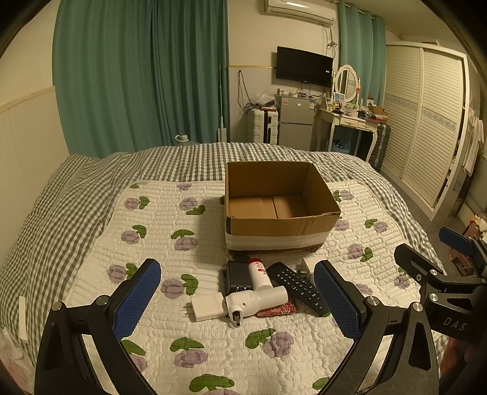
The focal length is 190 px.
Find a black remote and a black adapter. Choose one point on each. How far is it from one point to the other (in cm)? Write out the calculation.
Black remote: at (296, 286), depth ≈ 29.5 cm
Black adapter: at (237, 276), depth ≈ 30.7 cm
Offset across the image ≈ 10.4 cm
Depth offset = 30.7 − 29.5 = 1.2 cm
Total distance = √(offset across the image² + depth offset²) = √(10.4² + 1.2²) = 10.5 cm
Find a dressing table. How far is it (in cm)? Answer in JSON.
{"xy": [349, 121], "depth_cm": 169.1}
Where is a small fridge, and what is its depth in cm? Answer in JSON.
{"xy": [295, 121], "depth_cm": 182.6}
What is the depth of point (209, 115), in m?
2.167
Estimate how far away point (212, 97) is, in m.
2.020
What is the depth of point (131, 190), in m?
0.478
